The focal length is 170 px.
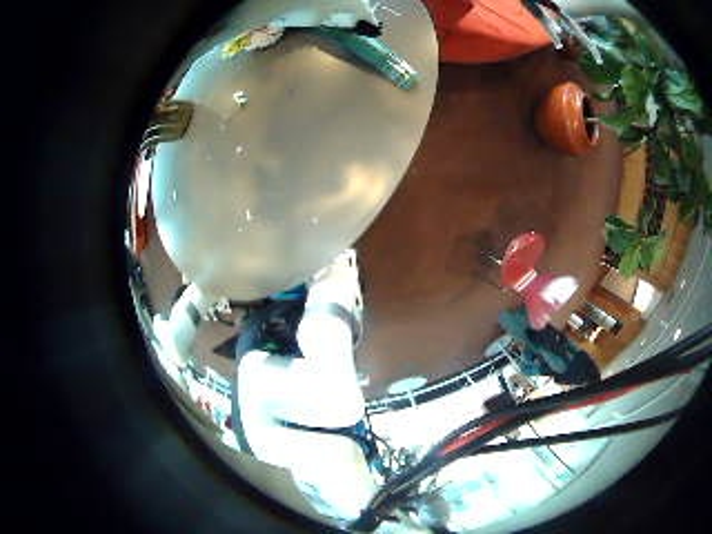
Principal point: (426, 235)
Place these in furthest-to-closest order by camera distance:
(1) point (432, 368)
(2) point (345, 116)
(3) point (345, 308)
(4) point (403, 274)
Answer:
1. (1) point (432, 368)
2. (4) point (403, 274)
3. (3) point (345, 308)
4. (2) point (345, 116)

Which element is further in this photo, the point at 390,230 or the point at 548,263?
the point at 548,263

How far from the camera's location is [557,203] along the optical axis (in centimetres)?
165.2

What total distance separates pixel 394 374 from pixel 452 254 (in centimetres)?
183.9

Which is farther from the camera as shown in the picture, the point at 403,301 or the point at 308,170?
the point at 403,301

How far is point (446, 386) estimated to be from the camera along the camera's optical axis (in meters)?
2.178

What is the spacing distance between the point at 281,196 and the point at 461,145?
111.8 cm

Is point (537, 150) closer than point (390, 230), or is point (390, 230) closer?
point (390, 230)

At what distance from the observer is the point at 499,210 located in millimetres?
1366

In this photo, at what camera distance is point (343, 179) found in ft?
0.828

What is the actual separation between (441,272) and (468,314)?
75.8cm

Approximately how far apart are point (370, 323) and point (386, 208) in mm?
1026

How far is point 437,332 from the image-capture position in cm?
167.4

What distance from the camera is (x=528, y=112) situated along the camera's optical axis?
1124 millimetres

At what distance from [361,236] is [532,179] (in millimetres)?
1578

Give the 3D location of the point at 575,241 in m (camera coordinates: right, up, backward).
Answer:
(2.412, -0.100, -2.162)

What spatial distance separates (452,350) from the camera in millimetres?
1945

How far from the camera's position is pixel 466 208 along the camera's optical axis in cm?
124.6

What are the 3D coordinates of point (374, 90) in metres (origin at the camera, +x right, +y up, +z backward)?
(-0.088, 0.244, -0.215)

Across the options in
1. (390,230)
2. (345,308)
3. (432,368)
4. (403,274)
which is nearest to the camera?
(345,308)

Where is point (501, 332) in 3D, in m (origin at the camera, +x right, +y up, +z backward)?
(1.164, -1.530, -2.260)

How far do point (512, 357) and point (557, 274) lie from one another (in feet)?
5.806

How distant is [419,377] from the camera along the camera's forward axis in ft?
6.469
